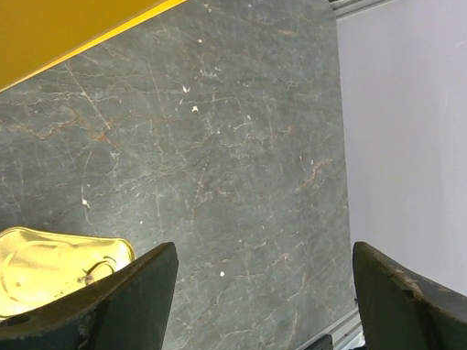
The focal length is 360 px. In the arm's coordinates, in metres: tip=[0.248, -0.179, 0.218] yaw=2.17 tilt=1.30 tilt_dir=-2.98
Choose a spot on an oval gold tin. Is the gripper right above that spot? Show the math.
Oval gold tin: at (34, 267)
Going straight down, the gripper lands at: (60, 255)
Gap right in the picture ≈ -0.016 m
Gap up in the picture ≈ -0.009 m
Picture right, in the arm's axes = (cos(yaw), sin(yaw)) = (cos(2.17), sin(2.17)) = (-0.564, 0.826)
Picture up, in the arm's axes = (-sin(yaw), cos(yaw)) = (-0.826, -0.564)
Move = gap right * picture right + gap up * picture up = -0.016 * (-0.564, 0.826) + (-0.009) * (-0.826, -0.564) = (0.016, -0.008) m
New position = tip + move = (0.248, -0.179) + (0.016, -0.008) = (0.264, -0.187) m
Length of the move = sqrt(0.016^2 + (-0.008)^2) = 0.018 m
Lined up (within 0.02 m)? 0.018 < 0.02, so yes
